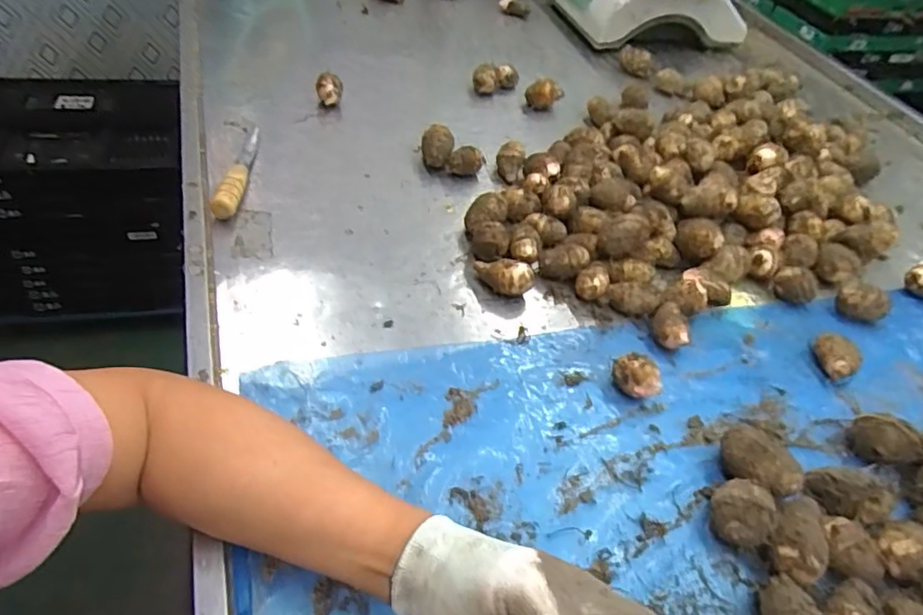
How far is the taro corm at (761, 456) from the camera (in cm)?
45.7
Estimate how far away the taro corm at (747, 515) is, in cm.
43.0
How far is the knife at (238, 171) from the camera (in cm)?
66.0
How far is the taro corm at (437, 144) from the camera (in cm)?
71.3
